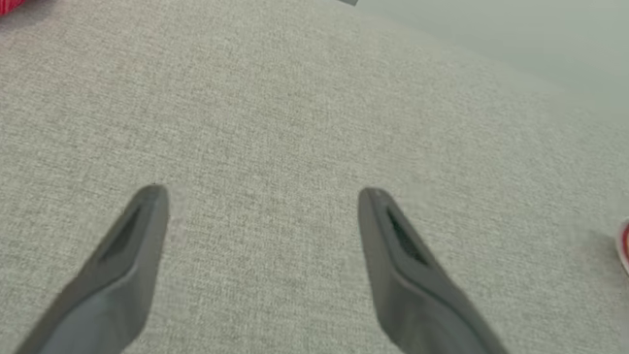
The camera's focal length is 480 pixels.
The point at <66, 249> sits 15.8 centimetres from the camera.
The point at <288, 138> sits 24.5 centimetres from the camera.
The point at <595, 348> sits 23.4 centimetres from the camera.
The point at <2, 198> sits 16.0 centimetres from the camera.
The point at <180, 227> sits 18.4 centimetres from the camera.
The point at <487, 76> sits 42.2 centimetres from the camera.
